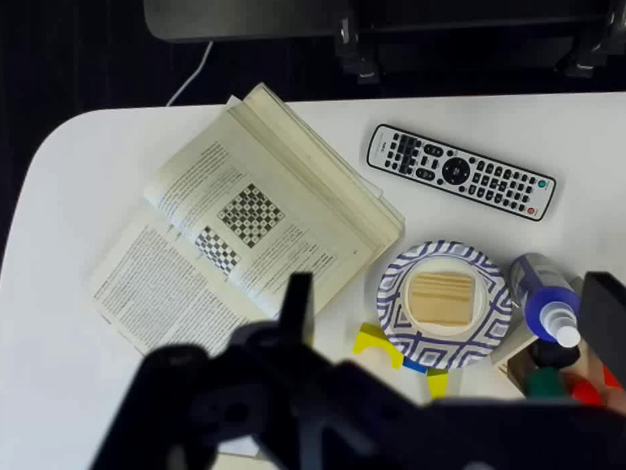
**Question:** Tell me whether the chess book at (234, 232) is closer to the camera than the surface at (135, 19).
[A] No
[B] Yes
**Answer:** B

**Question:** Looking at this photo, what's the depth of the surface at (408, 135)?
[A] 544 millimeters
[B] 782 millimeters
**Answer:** A

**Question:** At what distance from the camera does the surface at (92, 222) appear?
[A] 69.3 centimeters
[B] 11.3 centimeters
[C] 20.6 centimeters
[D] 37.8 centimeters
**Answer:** A

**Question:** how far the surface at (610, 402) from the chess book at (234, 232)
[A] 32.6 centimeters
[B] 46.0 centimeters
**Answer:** B

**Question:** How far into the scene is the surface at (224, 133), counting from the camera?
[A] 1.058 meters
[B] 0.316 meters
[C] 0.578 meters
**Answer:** C

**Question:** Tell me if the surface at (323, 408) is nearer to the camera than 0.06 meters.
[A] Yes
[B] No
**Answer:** B

